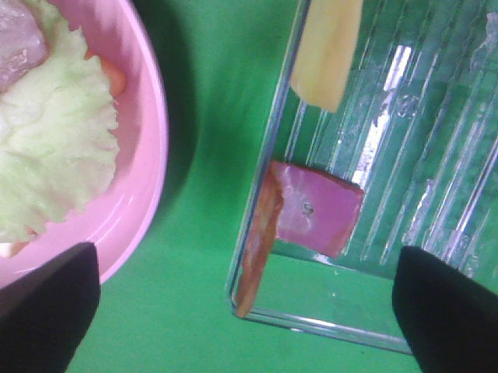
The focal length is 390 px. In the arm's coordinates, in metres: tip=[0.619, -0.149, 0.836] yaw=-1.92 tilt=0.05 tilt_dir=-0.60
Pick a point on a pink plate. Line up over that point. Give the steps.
Pink plate: at (114, 221)
Where the gripper would land: (248, 253)
Gap right in the image ≈ -0.064 m
Gap up in the image ≈ -0.018 m (measured parallel to the ground, though from here the point appears above the landing spot)
Image right, in the arm's axes = (cos(yaw), sin(yaw)) = (cos(-1.92), sin(-1.92)) = (-0.342, -0.940)
Image up, in the arm's axes = (-sin(yaw), cos(yaw)) = (0.940, -0.342)
Move = gap right × image right + gap up × image up = -0.064 × (-0.342, -0.940) + (-0.018) × (0.940, -0.342) = (0.005, 0.066) m
New position = tip + move = (0.619, -0.149) + (0.005, 0.066) = (0.624, -0.083) m
Distance to move = √(0.005² + 0.066²) = 0.066 m
Lined up before moving (within 0.02 m)? 0.066 ≥ 0.02, so no
